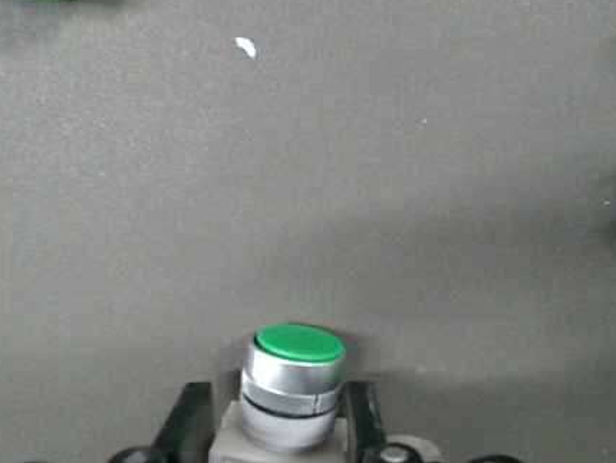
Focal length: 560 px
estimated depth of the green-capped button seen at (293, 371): 143 mm
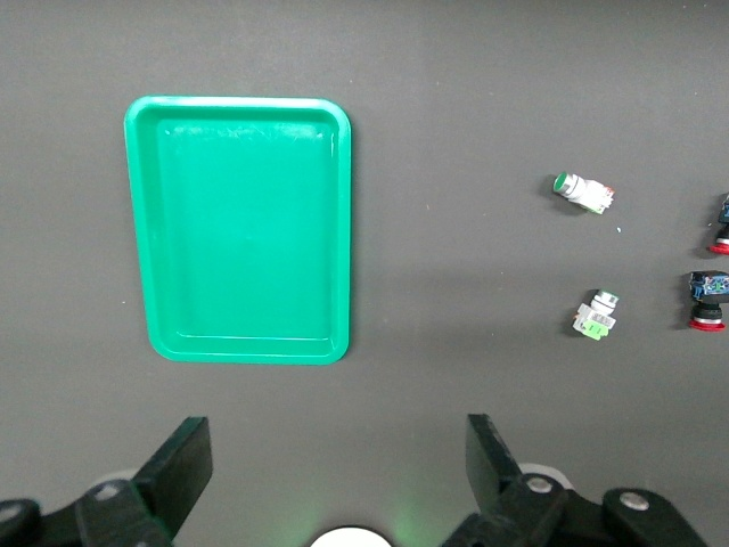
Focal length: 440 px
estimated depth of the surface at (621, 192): 552 mm
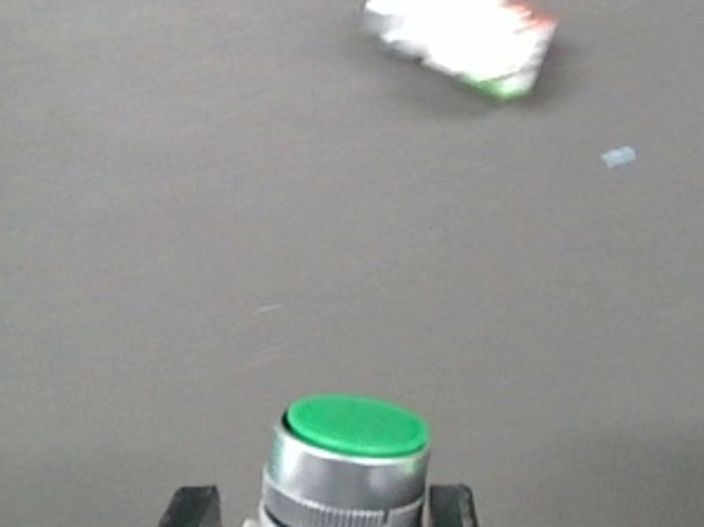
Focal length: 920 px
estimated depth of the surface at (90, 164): 396 mm
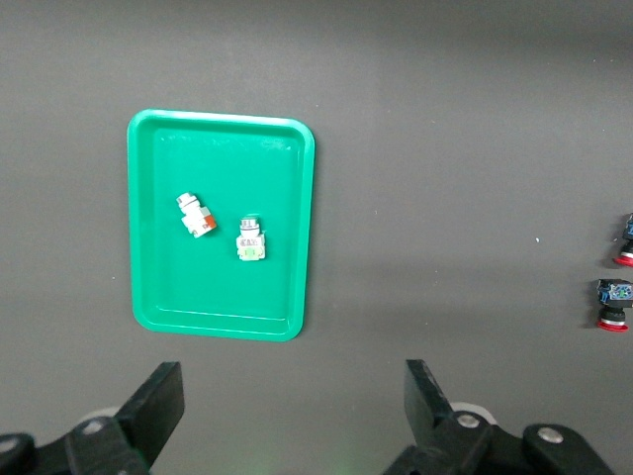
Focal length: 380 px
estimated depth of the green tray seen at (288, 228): 584 mm
